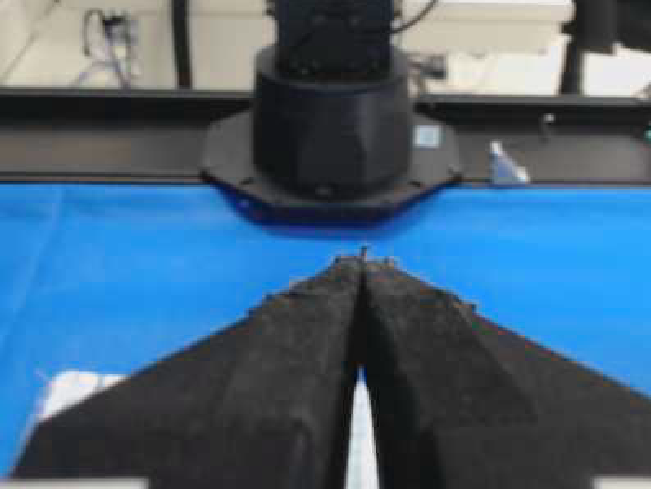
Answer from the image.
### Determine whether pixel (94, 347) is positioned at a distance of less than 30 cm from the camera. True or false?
False

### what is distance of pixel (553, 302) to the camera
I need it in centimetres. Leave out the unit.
68.2

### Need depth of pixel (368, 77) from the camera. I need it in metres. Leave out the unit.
0.725

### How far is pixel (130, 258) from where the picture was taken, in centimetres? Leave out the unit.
72.1

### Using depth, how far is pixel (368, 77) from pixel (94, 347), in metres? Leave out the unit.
0.263

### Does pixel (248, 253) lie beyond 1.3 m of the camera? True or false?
False

